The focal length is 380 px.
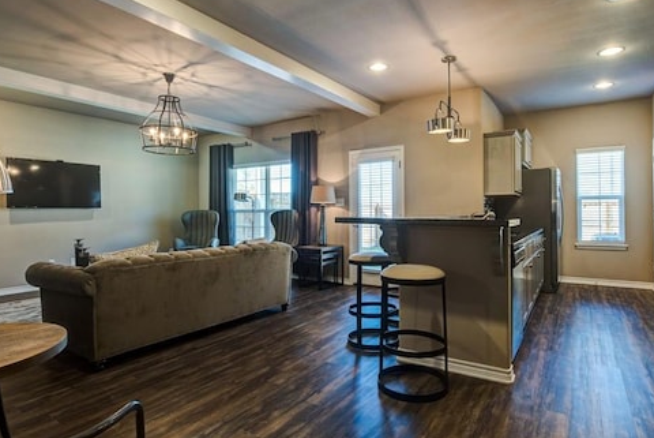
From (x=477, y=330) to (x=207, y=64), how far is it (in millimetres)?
3818

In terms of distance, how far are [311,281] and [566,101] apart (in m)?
4.83

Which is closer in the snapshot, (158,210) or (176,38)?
(176,38)

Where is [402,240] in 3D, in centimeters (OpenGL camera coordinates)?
(61, -17, -304)

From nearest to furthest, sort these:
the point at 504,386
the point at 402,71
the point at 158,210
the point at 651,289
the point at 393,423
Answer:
the point at 393,423, the point at 504,386, the point at 402,71, the point at 651,289, the point at 158,210

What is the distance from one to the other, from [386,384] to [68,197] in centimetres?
597

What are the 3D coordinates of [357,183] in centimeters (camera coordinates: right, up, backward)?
(51, 58, -613)

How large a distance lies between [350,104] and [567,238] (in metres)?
4.05

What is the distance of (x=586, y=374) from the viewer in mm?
2758

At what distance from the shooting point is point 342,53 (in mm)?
3934

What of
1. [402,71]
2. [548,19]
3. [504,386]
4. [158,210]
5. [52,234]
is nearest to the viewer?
[504,386]

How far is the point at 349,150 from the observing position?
20.4 ft

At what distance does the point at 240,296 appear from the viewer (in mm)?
4036

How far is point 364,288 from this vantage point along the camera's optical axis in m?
5.83

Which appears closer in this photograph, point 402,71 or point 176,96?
point 402,71

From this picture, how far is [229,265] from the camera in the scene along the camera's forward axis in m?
3.88

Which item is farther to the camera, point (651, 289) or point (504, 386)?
point (651, 289)

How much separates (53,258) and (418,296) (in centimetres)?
603

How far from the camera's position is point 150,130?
14.7 ft

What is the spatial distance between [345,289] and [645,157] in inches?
188

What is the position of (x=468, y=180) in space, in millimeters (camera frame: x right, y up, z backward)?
(1913, 518, -5075)

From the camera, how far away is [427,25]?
10.7 ft

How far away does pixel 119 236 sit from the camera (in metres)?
7.10
